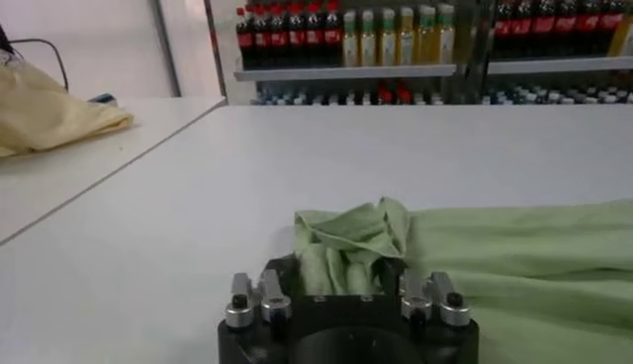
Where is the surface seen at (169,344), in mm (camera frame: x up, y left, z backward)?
(-90, 84, -185)

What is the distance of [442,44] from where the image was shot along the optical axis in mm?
1240

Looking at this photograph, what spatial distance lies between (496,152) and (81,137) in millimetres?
579

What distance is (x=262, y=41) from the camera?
133.3cm

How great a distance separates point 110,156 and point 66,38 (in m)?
2.17

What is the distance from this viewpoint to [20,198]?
13.56 inches

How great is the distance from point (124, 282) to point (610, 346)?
316 mm

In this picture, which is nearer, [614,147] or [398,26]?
[614,147]

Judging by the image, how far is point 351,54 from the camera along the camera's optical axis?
51.42 inches

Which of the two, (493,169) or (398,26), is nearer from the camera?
(493,169)

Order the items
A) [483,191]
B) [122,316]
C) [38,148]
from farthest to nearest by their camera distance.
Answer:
[38,148] → [483,191] → [122,316]

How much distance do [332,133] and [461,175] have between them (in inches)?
7.43

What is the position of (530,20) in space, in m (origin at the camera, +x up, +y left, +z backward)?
(0.607, -0.779, -1.175)

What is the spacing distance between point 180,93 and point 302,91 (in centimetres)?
112.1

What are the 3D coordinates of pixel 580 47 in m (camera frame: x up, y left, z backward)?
(0.515, -0.975, -1.196)

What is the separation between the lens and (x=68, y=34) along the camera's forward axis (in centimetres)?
196.5

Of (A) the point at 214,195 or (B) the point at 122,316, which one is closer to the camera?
(B) the point at 122,316

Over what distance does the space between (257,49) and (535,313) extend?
4.567ft

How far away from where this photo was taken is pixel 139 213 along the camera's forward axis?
0.31m

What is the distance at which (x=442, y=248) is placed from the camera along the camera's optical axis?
0.25m

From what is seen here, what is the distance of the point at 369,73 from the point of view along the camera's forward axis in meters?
1.30

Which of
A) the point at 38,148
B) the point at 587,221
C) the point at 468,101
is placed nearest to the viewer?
the point at 587,221

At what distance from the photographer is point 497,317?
180mm
